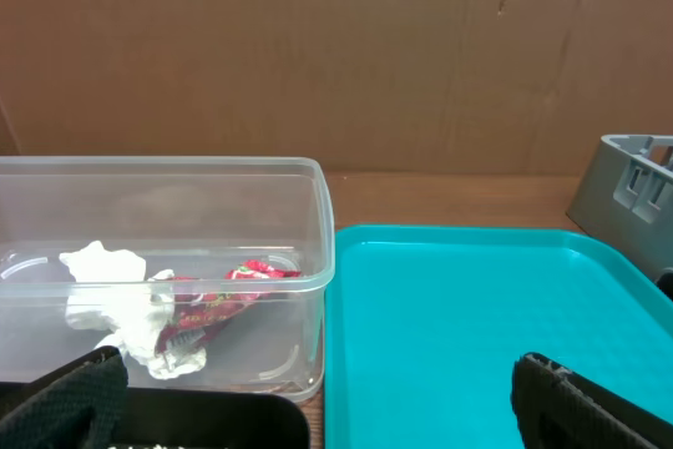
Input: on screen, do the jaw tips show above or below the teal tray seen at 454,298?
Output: The jaw tips appear below the teal tray seen at 454,298 in the picture.
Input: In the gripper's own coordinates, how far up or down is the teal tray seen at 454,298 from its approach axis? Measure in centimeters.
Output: It's 15.1 centimeters down in the gripper's frame.
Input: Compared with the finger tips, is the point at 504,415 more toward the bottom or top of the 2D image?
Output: The point at 504,415 is nearer the bottom of the 2D image than the finger tips.
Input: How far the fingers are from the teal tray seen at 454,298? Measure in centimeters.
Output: About 30.3 centimeters straight-line.
